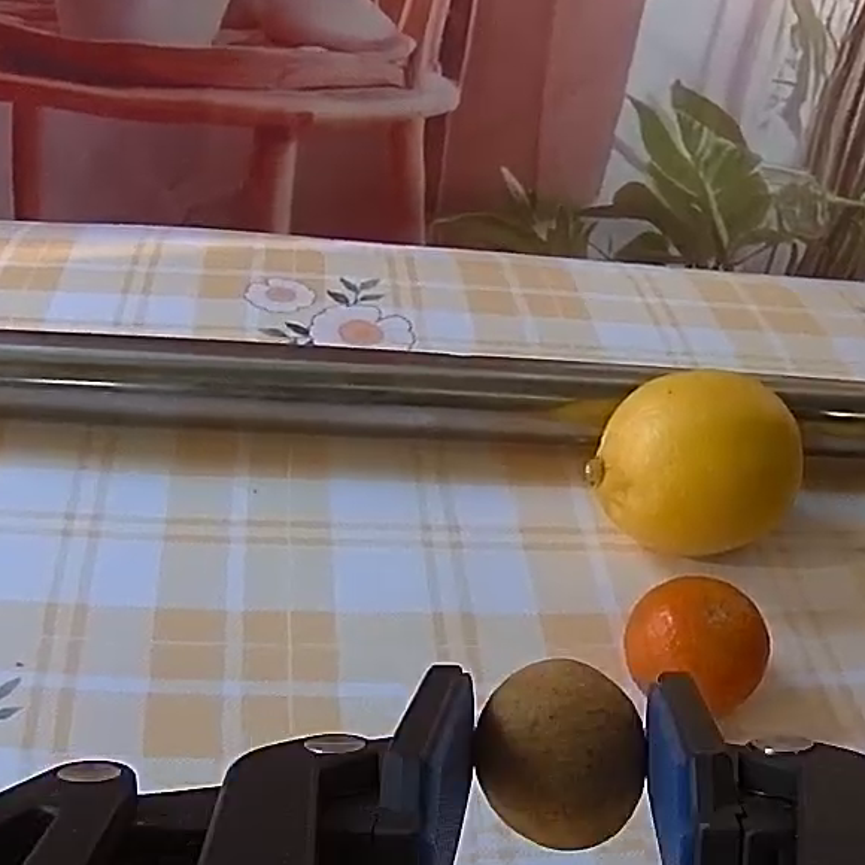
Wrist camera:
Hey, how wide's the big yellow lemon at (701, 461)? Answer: 2.3 inches
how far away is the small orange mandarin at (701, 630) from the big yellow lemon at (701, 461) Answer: 2.2 inches
